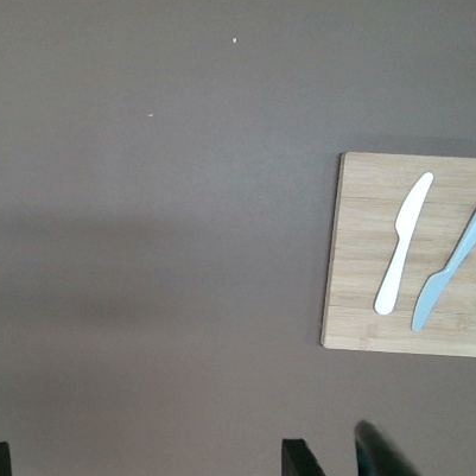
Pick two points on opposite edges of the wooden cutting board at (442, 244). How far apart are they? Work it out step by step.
Actual span ≈ 23.8 cm
Endpoints: (437, 354), (447, 157)
Span in pixels = sqrt((447 - 437)^2 + (354 - 157)^2) = 197 px
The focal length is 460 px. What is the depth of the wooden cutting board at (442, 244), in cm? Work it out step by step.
Distance from the camera = focal length * actual span / span in pixels = 460 * 23.8 / 197 = 55.6 cm
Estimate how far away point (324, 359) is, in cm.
58.5
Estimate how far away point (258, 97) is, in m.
0.533
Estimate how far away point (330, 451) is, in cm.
60.7
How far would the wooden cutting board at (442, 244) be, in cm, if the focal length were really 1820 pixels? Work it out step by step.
Distance from the camera = focal length * actual span / span in pixels = 1820 * 23.8 / 197 = 219.9 cm
